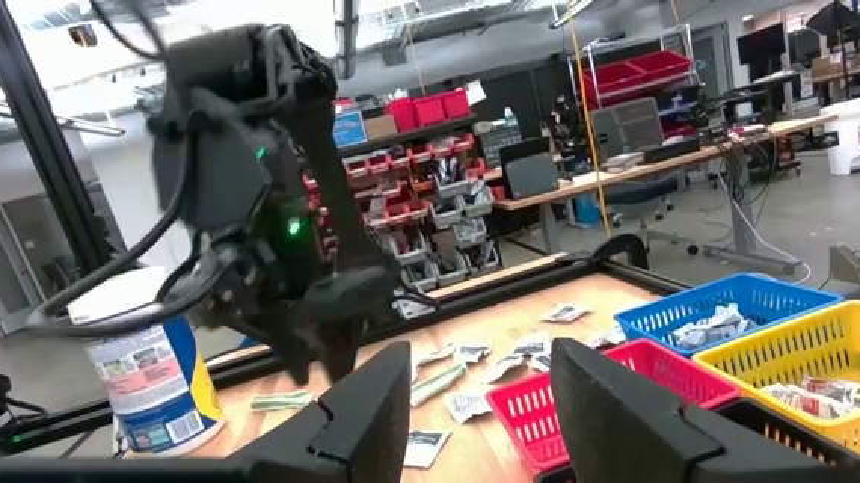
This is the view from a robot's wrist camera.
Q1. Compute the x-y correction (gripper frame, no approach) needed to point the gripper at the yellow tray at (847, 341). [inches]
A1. right by 12.7, then down by 5.2

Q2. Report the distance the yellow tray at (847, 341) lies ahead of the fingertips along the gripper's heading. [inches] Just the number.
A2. 9.9

